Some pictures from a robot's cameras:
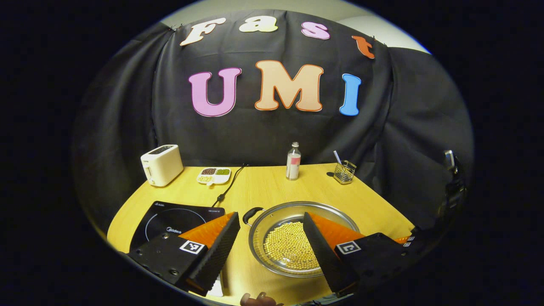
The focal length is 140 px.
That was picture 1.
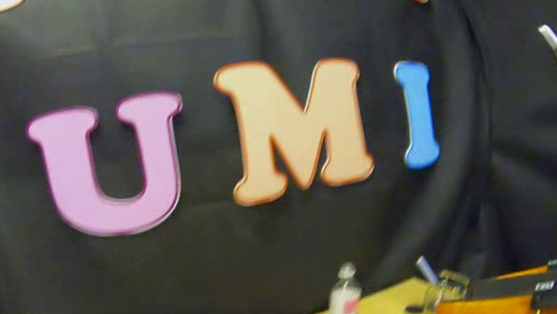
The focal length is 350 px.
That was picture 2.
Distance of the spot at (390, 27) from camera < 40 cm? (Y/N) N
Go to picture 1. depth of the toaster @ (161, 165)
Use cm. 45.2
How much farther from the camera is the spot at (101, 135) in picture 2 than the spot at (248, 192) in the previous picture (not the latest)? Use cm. 10.6
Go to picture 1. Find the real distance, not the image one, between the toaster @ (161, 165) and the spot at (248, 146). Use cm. 45.0
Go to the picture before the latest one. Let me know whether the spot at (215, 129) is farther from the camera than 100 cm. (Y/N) N
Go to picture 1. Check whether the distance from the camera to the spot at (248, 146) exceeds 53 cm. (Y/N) Y
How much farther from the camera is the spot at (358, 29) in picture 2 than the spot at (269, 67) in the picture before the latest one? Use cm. 28.8
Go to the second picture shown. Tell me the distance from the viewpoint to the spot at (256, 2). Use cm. 72.0
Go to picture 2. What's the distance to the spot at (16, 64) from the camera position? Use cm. 55.8
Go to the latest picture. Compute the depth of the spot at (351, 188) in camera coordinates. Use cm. 77.0
